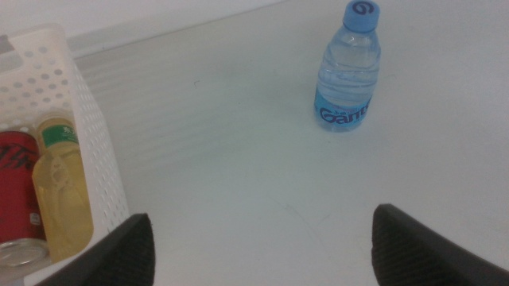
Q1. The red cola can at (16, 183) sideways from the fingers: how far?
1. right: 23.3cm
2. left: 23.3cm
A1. 2. left: 23.3cm

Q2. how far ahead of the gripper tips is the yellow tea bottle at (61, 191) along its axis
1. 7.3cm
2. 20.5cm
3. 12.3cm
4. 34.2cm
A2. 2. 20.5cm

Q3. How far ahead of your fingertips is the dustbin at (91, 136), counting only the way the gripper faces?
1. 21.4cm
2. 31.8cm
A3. 1. 21.4cm

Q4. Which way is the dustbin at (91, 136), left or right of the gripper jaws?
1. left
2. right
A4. 1. left

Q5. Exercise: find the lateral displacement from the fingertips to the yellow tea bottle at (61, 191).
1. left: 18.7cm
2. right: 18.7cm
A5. 1. left: 18.7cm

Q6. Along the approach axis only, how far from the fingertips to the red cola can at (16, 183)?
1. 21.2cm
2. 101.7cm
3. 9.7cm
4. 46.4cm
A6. 1. 21.2cm

